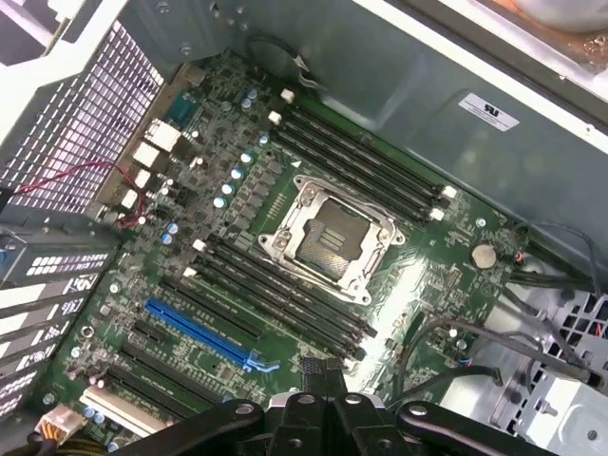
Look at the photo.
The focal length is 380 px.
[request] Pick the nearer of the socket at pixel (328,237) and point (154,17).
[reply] point (154,17)
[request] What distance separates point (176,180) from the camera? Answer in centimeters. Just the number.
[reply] 29.8
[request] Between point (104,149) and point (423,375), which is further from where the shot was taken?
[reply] point (423,375)
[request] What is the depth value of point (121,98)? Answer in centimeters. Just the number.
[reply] 23.2
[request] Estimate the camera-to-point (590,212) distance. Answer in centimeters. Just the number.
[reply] 23.5
